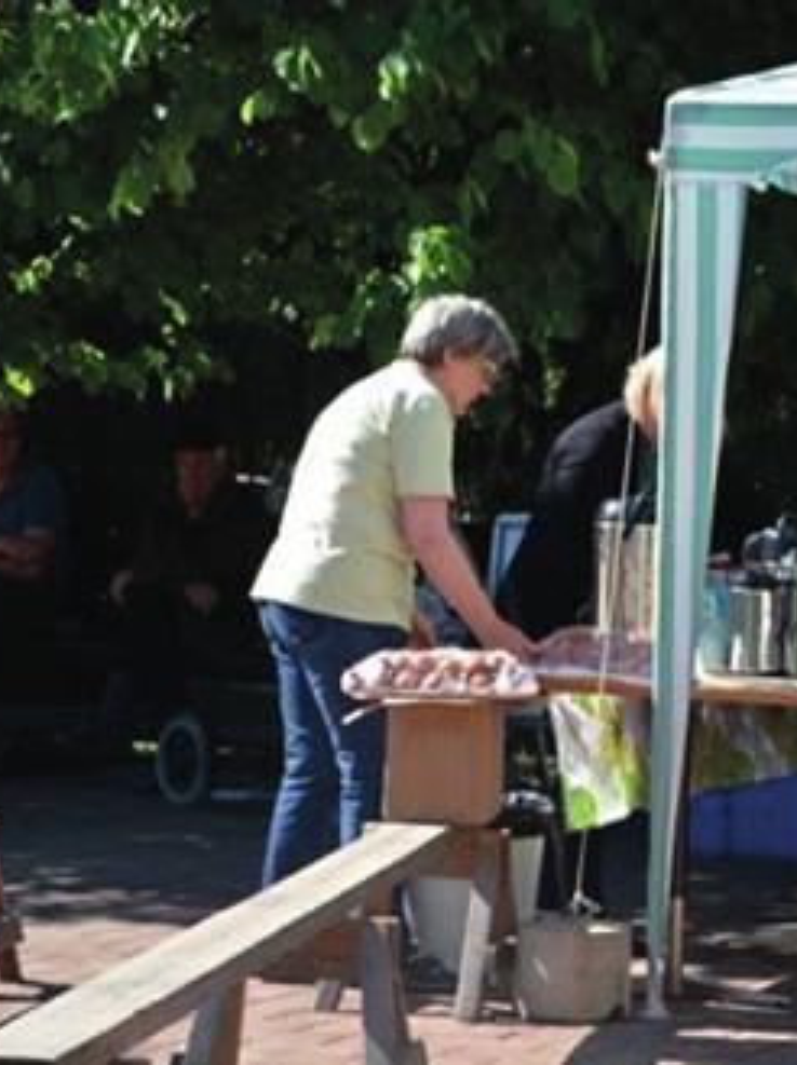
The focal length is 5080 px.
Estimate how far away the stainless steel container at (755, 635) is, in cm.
1306.4
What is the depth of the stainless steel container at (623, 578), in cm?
1322.3
